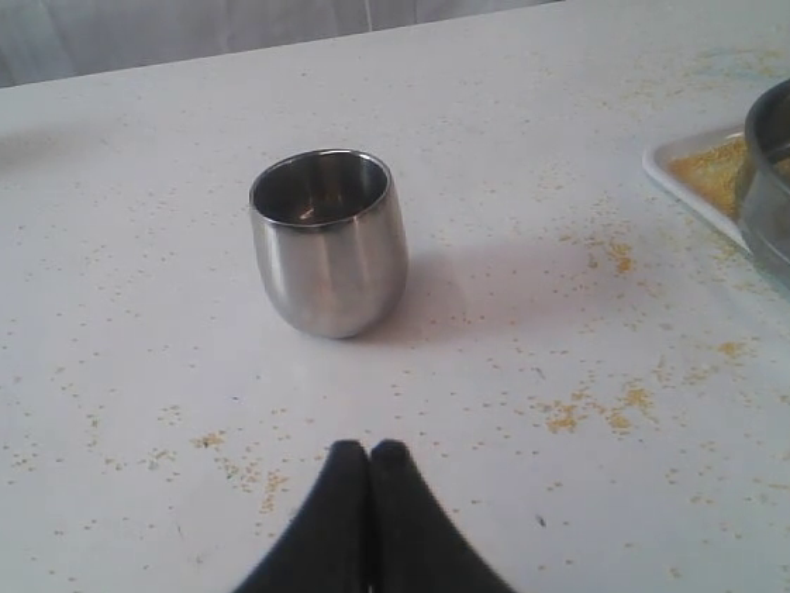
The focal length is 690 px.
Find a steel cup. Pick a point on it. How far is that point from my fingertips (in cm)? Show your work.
Where the fingertips would meet: pixel (367, 491), depth ≈ 12.0 cm
Steel cup: pixel (330, 261), depth ≈ 31.2 cm
Ahead = object depth - fingertip depth = 31.2 - 12.0 = 19.2 cm
Right of the fingertips ≈ -1.4 cm
Down from the fingertips ≈ -5.3 cm
Straight-line distance = sqrt(ahead^2 + right^2 + down^2) = sqrt(19.2^2 + (-1.4)^2 + (-5.3)^2) = 20.0 cm
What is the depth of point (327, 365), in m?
0.340
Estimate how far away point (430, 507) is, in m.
0.092
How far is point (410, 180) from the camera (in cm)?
45.9
